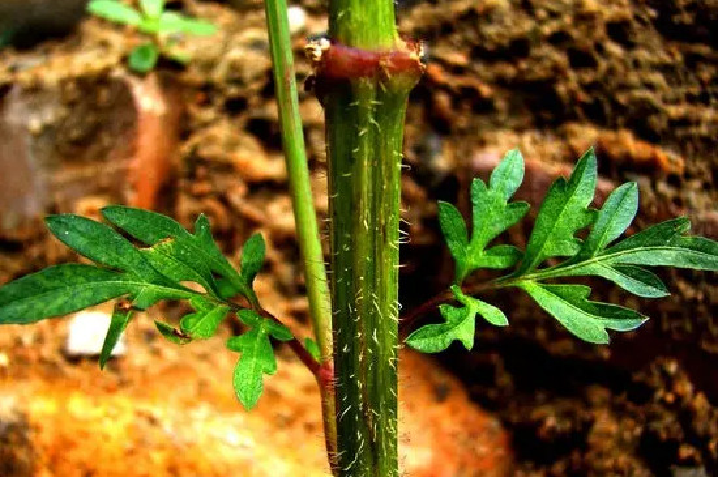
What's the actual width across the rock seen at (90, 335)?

~0.9 centimeters

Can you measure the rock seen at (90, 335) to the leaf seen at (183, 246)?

~10.1 centimeters

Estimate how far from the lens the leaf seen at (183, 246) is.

~17.2 centimeters

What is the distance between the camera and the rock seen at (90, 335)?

~26.6 centimeters

